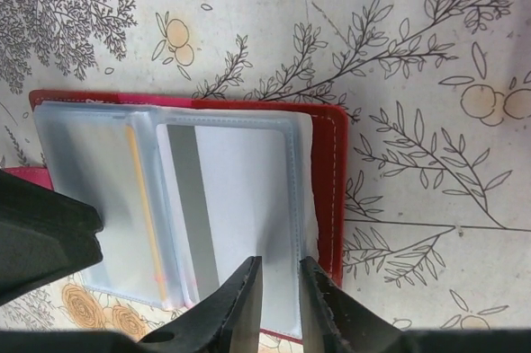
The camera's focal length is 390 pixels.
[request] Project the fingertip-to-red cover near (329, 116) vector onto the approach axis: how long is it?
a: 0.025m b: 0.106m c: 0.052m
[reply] a: 0.025m
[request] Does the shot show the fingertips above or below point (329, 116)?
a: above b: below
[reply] b: below
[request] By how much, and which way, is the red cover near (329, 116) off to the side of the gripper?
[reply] right by 0.016m
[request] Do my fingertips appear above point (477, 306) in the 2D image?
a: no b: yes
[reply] b: yes
